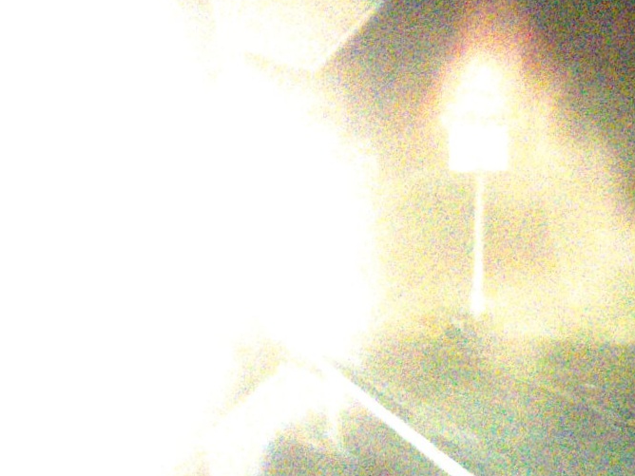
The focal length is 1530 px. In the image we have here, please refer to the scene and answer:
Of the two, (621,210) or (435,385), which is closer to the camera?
(435,385)

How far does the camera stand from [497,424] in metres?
11.0

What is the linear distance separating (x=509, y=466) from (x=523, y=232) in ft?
31.9

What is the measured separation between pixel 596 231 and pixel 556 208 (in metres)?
0.83

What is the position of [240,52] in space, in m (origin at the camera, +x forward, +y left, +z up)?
(49.51, 2.47, 5.73)

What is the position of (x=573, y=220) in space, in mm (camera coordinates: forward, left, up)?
(17080, -2801, 183)

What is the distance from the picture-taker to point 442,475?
9.70 m

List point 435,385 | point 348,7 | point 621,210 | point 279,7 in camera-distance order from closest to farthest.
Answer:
point 435,385 < point 621,210 < point 348,7 < point 279,7

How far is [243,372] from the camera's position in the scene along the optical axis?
4982cm

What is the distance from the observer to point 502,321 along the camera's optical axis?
16.6 m

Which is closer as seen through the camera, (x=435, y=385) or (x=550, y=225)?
(x=435, y=385)

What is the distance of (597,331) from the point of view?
16714 mm

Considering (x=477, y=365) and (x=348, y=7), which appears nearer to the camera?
(x=477, y=365)

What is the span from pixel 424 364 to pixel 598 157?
453 cm

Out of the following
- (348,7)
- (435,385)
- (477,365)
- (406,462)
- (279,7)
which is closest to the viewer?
(406,462)

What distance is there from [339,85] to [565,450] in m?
27.8

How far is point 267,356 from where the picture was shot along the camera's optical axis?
1969 inches

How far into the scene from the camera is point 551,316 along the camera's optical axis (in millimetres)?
17028

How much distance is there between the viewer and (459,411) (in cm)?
1172

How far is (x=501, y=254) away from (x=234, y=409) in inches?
1274

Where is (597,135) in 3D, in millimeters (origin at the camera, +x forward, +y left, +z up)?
(18818, -3377, 1183)

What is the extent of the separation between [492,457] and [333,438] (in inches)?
415

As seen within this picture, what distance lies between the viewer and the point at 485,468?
9313mm
